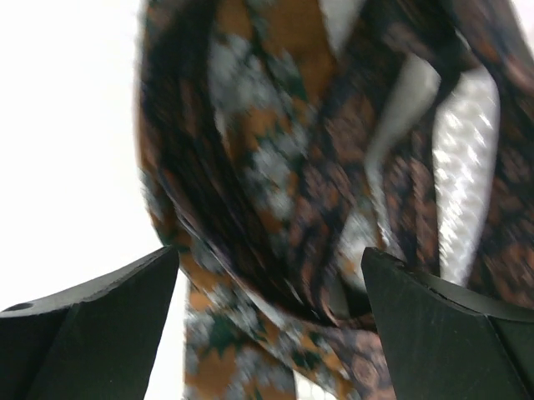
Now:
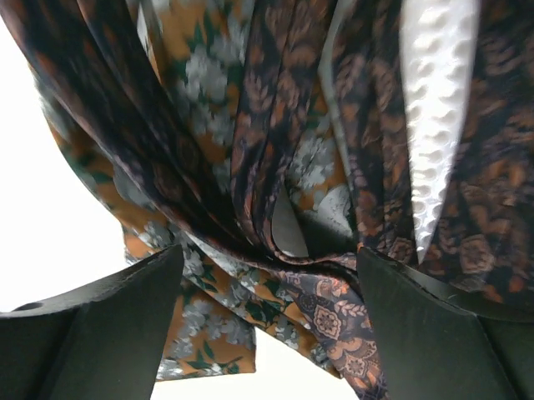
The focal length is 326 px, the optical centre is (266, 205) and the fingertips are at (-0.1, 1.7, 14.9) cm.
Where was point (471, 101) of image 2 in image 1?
[493, 194]
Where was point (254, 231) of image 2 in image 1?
[308, 294]
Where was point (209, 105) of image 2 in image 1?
[271, 186]
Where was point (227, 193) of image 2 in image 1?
[281, 257]
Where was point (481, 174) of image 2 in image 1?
[501, 252]
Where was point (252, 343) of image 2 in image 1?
[294, 389]
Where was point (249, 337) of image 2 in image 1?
[293, 383]
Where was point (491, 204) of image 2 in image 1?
[511, 278]
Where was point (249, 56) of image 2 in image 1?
[310, 153]
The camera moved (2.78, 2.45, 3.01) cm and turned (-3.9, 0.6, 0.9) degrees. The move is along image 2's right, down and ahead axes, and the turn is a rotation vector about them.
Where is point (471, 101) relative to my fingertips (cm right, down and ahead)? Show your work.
In image 1: (493, 194)
Lens distortion: small
With the camera's turn undone = (493, 194) rotated by (3.9, -0.6, -0.9) degrees = (489, 168)
Disparity in y = 168 - 101 = 67 px
Pixels from centre = 168 - 205 = -37 px
Depth = (focal length × move down - pixels from centre × move ahead) / disparity = (326 × 2.45 - (-37) × 3.01) / 67 = (798.7 - (-111.37)) / 67 = 910.07 / 67 = 13.6 cm
Right of the camera ≈ 8.8 cm
Down from the camera ≈ -4.5 cm
From the fingertips = (right, down, depth) - fingertips = (8.8, -4.5, 13.6) - (-0.1, 1.7, 14.9) = (8.9, -6.2, -1.3) cm
Between the fingers? no
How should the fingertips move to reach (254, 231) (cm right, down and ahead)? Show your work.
In image 1: (308, 294)
Lens distortion: small
With the camera's turn undone = (308, 294) rotated by (3.9, -0.6, -0.9) degrees = (305, 270)
Disparity in x = 305 - 254 = 51 px
Pixels from centre = 305 - 266 = 39 px
Depth = (focal length × move right - pixels from centre × move ahead) / disparity = (326 × 2.78 - 39 × 3.01) / 51 = (906.28 - 117.39) / 51 = 788.89 / 51 = 15.5 cm
Right of the camera = (x - centre x) × depth / focal length = (254 - 266) × 15.5 / 326 = -0.6 cm
Down from the camera = (y - centre y) × depth / focal length = (231 - 205) × 15.5 / 326 = 1.2 cm
From the fingertips = (right, down, depth) - fingertips = (-0.6, 1.2, 15.5) - (-0.1, 1.7, 14.9) = (-0.5, -0.5, 0.6) cm
Between the fingers? maybe
